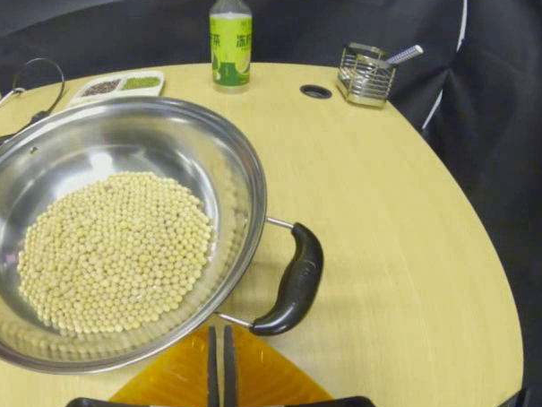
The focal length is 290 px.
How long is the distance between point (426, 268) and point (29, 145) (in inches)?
16.34

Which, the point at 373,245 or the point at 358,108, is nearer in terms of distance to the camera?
the point at 373,245

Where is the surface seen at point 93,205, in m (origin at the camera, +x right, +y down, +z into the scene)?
(-0.160, 0.000, 0.226)

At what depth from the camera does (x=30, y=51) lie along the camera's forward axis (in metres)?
0.431

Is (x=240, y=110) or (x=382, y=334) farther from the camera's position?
(x=240, y=110)

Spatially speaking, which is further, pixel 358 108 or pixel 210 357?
pixel 358 108

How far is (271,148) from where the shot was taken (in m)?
0.342

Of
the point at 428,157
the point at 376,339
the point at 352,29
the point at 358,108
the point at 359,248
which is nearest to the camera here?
the point at 376,339

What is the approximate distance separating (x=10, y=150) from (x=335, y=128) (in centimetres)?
40.2

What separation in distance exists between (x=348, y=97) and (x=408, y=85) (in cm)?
47.4

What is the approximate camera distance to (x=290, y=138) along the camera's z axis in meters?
0.361

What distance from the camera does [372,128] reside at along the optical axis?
0.406 m

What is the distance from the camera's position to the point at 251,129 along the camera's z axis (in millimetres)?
368

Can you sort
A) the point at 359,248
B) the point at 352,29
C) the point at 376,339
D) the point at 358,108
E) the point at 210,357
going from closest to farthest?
the point at 210,357 → the point at 376,339 → the point at 359,248 → the point at 358,108 → the point at 352,29

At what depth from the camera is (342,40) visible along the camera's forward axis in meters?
0.638

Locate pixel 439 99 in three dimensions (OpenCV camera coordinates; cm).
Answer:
(57.9, -39.1, 77.3)

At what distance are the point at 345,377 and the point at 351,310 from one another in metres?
0.061

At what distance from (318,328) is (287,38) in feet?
2.354

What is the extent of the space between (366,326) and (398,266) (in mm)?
73

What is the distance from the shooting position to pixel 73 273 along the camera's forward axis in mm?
183

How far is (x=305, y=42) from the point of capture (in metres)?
0.636

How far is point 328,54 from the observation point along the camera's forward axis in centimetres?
66.9

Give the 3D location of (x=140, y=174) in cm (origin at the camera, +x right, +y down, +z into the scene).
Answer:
(-12.3, -3.3, 25.3)
